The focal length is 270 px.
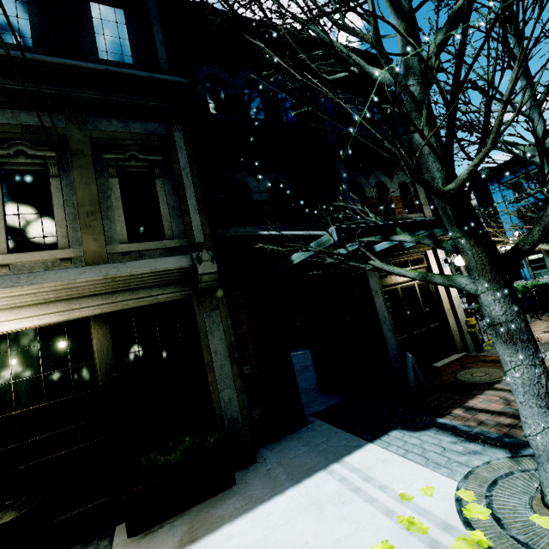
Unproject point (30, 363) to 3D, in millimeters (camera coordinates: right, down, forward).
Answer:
(-3478, 1265, 3912)

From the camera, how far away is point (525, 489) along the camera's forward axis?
284 cm

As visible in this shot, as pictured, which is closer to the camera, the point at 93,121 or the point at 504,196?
the point at 93,121

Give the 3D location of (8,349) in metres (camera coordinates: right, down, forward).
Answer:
(-3.73, 1.05, 3.85)

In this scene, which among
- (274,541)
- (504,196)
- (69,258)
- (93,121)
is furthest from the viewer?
(504,196)

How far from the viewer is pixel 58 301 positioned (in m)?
4.02

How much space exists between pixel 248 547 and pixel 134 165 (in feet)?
19.3

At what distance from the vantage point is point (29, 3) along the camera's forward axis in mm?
5012

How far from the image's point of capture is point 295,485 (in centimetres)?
383

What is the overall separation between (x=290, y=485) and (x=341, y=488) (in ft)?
2.45

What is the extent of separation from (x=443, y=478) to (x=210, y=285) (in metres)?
4.16

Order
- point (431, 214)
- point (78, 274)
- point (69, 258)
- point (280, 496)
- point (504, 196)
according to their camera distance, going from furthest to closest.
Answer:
point (504, 196) > point (431, 214) > point (69, 258) > point (78, 274) > point (280, 496)

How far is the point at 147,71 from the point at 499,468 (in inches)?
339

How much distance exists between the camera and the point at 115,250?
4625 mm

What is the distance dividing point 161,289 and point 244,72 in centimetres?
604

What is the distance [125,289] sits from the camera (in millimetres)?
4402

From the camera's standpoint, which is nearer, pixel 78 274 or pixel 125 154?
pixel 78 274

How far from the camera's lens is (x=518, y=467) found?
3.17m

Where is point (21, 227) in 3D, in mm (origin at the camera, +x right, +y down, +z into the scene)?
(-3908, -723, 4246)

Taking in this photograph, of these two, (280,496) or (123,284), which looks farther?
(123,284)

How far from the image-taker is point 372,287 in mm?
6980

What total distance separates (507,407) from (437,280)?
3.51 m

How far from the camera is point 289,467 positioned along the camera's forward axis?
4.31m
